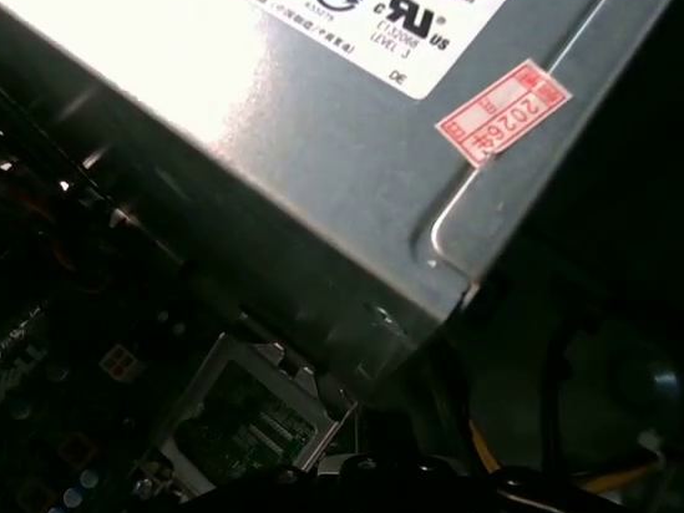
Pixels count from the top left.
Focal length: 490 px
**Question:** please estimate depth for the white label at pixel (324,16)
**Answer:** Around 58mm.

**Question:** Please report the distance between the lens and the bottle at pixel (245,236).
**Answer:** I'd need a view that shows the bottle, and this one doesn't.

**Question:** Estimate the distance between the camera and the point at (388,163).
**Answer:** It's roughly 52mm from the lens.

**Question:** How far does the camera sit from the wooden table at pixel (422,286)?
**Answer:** I can't see the wooden table here.

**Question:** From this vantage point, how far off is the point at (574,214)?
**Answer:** It's about 181mm away.

